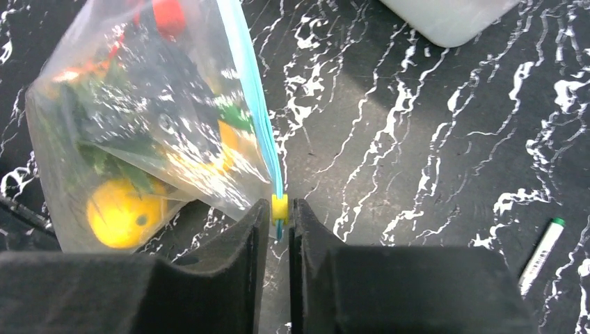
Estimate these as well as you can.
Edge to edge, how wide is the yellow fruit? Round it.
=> 2 inches
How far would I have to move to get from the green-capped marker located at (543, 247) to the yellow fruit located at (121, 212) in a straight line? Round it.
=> 16 inches
